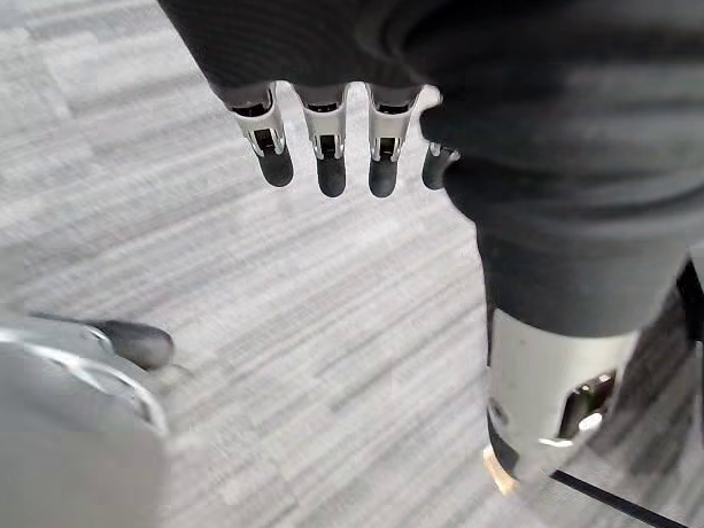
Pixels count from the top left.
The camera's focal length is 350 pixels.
Looking at point (292, 67) and point (199, 175), the one further back is point (199, 175).
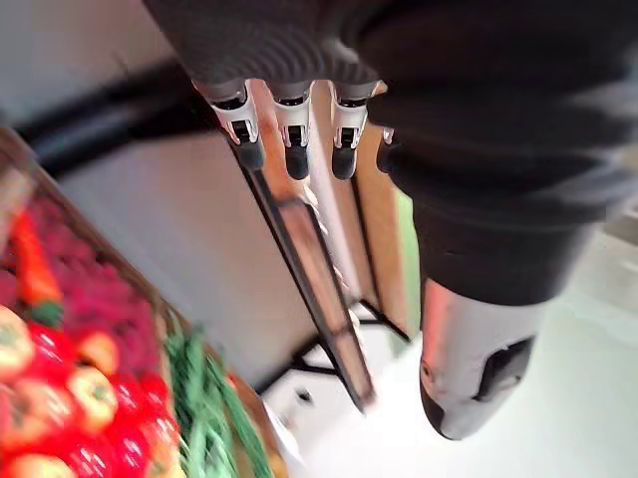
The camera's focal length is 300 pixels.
Looking at point (439, 247) and point (443, 386), the one further back is point (443, 386).
